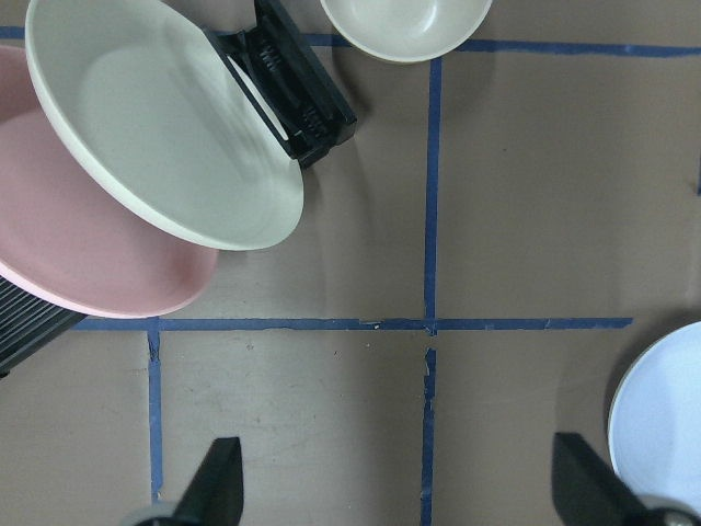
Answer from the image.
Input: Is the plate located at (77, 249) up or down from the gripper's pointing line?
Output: up
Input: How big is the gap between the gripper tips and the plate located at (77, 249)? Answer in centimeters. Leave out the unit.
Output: 24.9
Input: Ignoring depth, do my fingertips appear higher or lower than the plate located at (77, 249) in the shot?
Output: lower
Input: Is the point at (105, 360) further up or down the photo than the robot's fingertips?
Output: up
